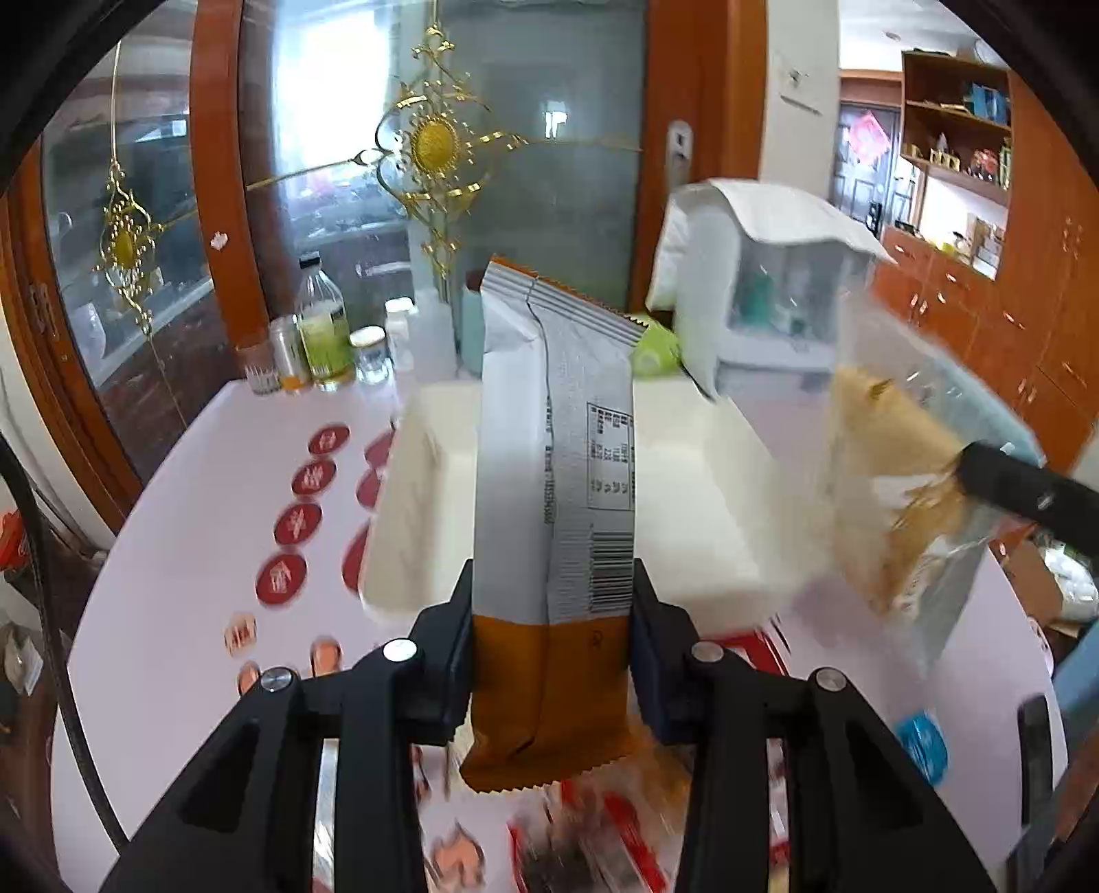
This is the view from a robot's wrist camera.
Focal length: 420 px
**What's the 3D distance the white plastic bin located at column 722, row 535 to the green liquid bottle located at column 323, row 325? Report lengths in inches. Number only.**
21.7

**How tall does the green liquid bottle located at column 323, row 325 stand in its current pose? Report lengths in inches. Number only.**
7.3

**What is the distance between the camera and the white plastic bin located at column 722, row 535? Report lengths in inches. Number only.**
14.5

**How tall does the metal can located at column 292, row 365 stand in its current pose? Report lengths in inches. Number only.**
4.2

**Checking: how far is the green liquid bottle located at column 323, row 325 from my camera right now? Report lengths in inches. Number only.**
19.5

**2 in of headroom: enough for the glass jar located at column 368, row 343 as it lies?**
no

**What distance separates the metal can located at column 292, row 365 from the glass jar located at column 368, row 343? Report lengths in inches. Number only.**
4.9

